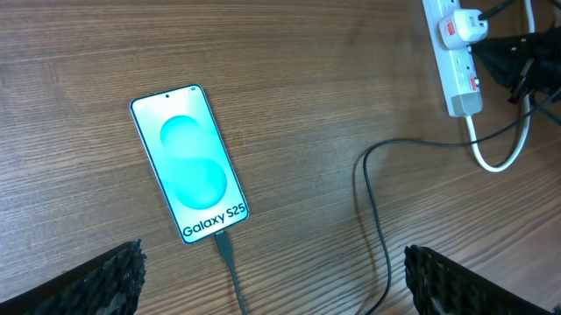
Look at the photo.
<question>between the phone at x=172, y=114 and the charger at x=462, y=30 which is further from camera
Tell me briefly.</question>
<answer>The charger.</answer>
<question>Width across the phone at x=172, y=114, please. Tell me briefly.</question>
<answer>0.069 meters or so.</answer>
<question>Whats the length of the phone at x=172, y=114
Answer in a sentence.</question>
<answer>It comes to about 0.144 meters.</answer>
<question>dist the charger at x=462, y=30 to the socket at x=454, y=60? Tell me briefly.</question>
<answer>Looks like 0.046 meters.</answer>
